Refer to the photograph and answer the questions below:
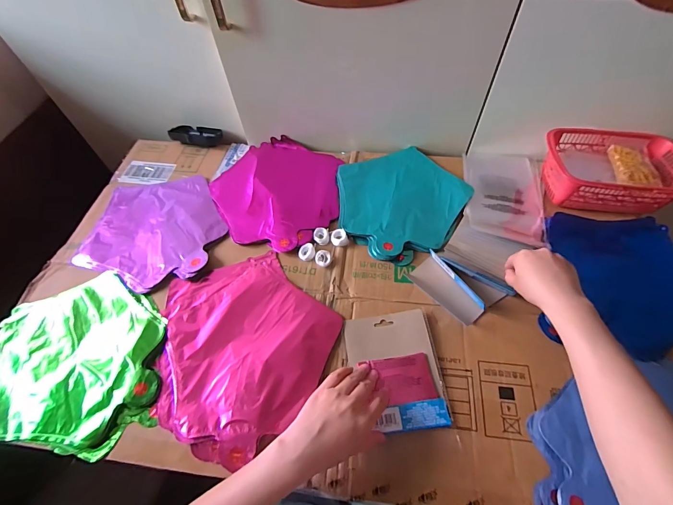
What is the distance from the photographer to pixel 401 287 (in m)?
0.520

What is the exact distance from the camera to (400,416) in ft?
1.388

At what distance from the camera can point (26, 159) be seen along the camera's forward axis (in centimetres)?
93.5

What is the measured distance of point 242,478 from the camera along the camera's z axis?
1.113 feet

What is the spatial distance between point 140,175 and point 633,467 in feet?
2.771

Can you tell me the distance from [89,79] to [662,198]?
1.234 m

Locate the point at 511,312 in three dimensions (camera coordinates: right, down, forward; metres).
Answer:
(0.255, 0.087, 0.493)

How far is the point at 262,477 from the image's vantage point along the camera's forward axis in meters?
0.332

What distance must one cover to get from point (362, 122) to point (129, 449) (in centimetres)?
65.5

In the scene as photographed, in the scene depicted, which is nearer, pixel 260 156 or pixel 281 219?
pixel 281 219

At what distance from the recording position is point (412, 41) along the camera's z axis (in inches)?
24.42

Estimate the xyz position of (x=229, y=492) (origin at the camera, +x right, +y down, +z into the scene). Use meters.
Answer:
(-0.104, 0.234, 0.330)

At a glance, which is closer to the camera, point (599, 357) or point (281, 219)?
point (599, 357)

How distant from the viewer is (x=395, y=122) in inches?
27.50

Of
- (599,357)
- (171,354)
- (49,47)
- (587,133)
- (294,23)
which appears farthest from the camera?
(49,47)

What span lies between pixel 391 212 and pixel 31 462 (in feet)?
4.247

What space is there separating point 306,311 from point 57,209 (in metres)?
1.026

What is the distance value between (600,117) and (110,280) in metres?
0.859

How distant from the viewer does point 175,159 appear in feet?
2.363

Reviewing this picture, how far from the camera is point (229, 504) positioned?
324 millimetres

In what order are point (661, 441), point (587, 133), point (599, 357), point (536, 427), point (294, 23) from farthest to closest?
point (587, 133)
point (294, 23)
point (536, 427)
point (599, 357)
point (661, 441)

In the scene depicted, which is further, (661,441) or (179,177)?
(179,177)

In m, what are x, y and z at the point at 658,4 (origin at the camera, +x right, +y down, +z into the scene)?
(0.433, -0.334, 0.456)
